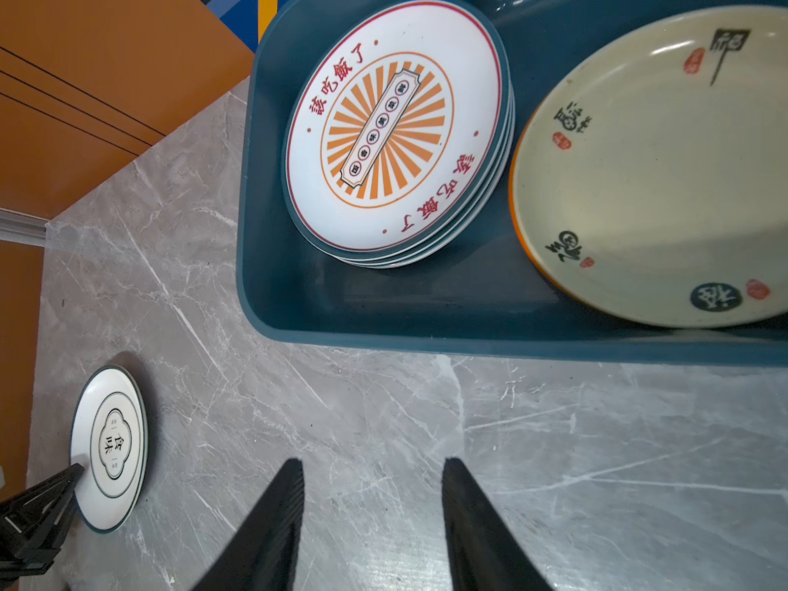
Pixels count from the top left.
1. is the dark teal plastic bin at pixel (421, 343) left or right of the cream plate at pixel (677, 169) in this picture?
left
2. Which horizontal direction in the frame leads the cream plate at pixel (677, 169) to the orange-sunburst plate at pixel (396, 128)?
left
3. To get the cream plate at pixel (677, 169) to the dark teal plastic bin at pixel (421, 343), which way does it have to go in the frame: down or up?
down
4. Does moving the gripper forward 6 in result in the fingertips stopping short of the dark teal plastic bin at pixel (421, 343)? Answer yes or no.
no
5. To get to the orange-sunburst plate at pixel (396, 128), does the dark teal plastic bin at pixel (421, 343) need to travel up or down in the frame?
up
